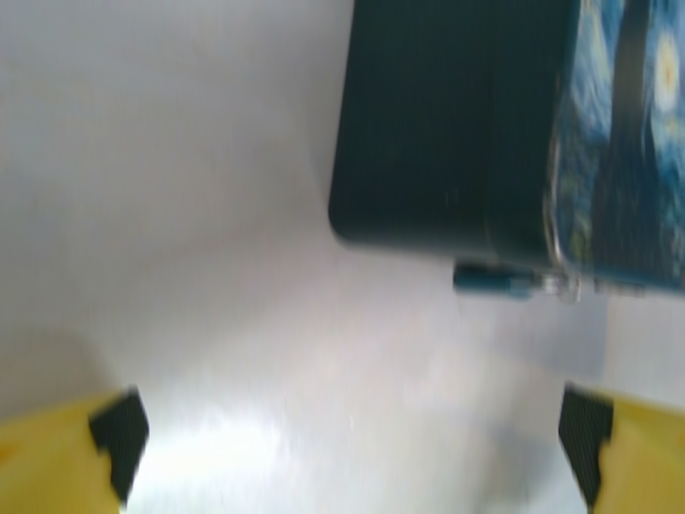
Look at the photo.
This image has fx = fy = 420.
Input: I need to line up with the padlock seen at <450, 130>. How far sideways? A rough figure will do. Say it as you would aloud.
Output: Right: twenty-four millimetres
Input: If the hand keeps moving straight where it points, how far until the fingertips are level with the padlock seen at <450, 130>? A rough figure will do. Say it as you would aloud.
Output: Thirty-four millimetres
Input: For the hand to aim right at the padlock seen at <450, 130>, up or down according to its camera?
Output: Up
